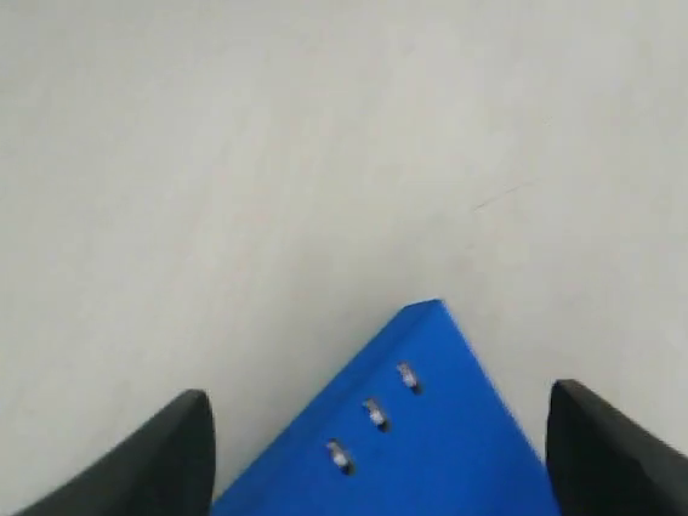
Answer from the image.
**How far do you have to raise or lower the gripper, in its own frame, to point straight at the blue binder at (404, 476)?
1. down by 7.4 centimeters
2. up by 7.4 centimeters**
1. down by 7.4 centimeters

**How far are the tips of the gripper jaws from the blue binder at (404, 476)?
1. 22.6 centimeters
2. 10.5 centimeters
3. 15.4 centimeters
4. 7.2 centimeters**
2. 10.5 centimeters

